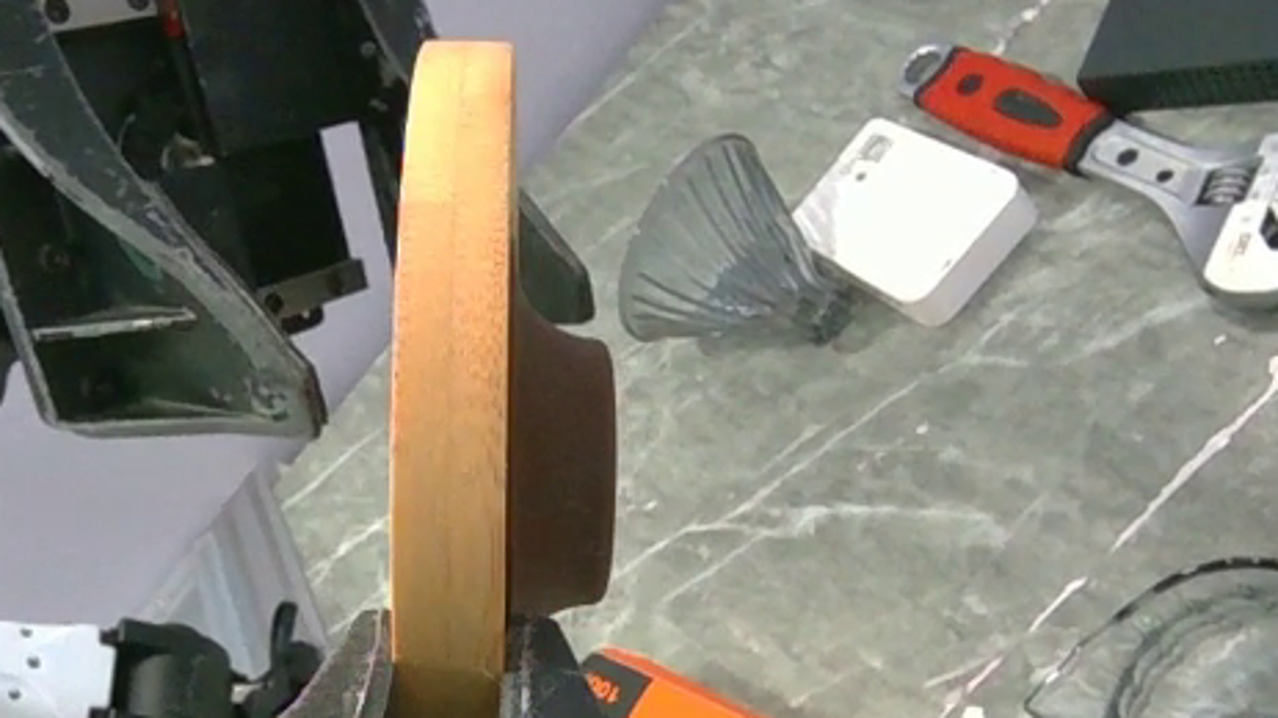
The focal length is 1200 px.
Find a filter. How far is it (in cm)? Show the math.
Pixel: (724, 274)
Endpoints: (735, 331), (738, 135)
Size in pixels = sqrt((738 - 735)^2 + (331 - 135)^2) = 196 px
True size ≈ 9.1 cm
Distance = focal length * true size / size in pixels = 1200 * 9.1 / 196 = 55.7 cm
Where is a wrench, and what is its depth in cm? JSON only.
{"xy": [1271, 233], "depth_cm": 42.2}
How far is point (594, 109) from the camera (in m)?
0.801
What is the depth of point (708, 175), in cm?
54.6
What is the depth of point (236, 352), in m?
0.240
